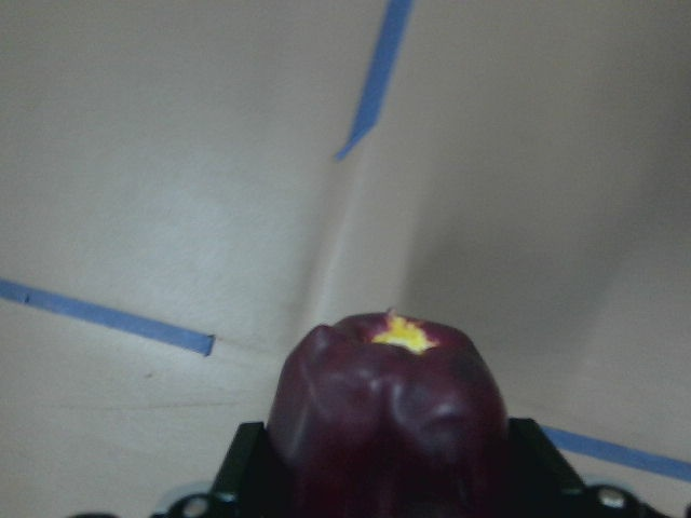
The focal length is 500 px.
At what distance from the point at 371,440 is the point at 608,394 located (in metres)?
0.156

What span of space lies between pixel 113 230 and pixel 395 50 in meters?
0.148

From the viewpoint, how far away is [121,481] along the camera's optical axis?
264 mm

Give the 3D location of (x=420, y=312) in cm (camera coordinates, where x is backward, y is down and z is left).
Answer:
(-22.9, 2.4, -3.3)

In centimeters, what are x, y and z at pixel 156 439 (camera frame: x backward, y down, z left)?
(-25.6, 9.2, 9.8)

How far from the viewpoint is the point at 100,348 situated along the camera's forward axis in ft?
0.808

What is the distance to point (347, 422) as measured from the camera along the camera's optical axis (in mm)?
125

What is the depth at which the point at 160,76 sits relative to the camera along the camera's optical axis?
21.3cm

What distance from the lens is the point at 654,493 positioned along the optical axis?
24.0 centimetres

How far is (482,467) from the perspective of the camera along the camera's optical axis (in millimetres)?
125

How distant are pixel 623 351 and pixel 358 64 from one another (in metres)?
0.171

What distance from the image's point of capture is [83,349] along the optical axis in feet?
0.810

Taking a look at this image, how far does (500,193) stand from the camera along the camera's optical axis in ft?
0.700

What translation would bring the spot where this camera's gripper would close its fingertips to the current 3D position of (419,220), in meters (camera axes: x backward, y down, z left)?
(-0.059, -0.074, -0.019)

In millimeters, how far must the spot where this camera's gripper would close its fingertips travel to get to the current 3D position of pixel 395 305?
78

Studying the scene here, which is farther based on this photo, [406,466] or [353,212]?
[353,212]

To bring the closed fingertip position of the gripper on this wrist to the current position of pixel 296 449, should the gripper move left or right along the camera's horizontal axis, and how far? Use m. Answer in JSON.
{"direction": "left", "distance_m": 0.025}

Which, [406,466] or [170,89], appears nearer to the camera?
[406,466]

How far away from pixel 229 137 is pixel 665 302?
0.203 metres

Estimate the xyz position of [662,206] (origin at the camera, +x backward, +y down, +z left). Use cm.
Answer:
(-20.9, -2.2, -13.1)

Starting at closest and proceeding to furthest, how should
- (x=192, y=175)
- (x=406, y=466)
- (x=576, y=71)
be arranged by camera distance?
(x=406, y=466) → (x=576, y=71) → (x=192, y=175)

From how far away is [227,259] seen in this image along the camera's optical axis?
0.755ft

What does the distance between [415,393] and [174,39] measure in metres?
0.175

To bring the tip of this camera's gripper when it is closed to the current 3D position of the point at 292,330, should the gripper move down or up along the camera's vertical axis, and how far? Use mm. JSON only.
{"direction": "up", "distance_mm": 24}

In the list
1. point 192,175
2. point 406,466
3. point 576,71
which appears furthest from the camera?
point 192,175

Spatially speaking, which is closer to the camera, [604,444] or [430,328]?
[430,328]

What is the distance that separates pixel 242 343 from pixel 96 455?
105mm
